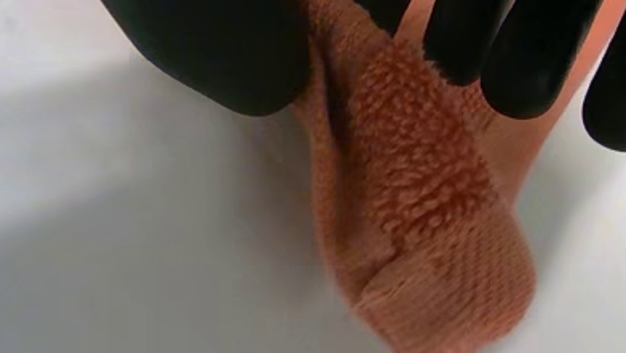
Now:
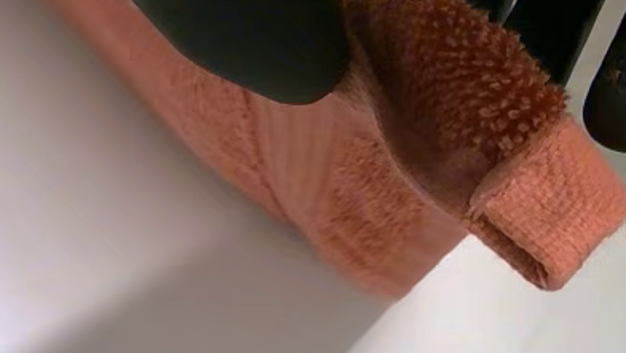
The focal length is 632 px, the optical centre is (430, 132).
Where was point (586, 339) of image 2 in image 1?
out of view
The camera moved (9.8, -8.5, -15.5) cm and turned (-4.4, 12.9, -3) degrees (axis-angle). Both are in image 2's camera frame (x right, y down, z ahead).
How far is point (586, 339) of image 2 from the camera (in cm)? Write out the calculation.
In image 1: out of view, so can't triangulate
Depth ~ 53.0 cm
